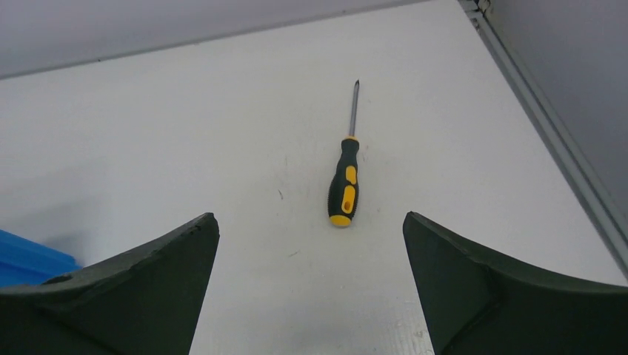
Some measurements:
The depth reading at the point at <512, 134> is 35.5cm.
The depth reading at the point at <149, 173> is 38.2cm.
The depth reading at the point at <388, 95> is 40.1cm.
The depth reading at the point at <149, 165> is 38.8cm.
